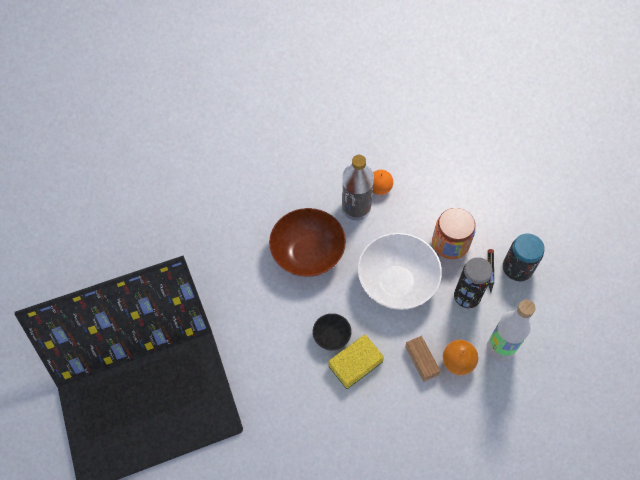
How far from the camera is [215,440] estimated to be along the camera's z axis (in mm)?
1392

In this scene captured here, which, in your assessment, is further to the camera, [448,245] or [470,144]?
[470,144]

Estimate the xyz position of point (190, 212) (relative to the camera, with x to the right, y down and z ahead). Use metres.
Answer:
(-0.307, -0.065, 1.651)

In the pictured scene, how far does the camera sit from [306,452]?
139.0cm

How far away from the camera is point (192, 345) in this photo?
1485 mm

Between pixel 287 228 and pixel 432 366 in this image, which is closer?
pixel 432 366

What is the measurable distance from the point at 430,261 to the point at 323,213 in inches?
10.39

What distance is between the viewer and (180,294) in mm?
1423

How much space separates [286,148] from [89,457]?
0.835 m

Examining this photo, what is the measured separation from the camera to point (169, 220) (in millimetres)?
1642

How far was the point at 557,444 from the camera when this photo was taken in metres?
1.388

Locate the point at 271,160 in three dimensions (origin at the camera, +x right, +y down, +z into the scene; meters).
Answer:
(-0.120, -0.196, 1.715)

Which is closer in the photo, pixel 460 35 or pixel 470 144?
pixel 470 144

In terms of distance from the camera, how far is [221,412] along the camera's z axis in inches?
55.83

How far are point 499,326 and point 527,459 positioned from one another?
0.887 ft

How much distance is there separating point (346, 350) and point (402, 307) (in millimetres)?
148

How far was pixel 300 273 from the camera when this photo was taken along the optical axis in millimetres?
1548

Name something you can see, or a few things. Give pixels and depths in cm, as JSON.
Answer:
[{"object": "bottle", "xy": [511, 332], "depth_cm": 133.8}]
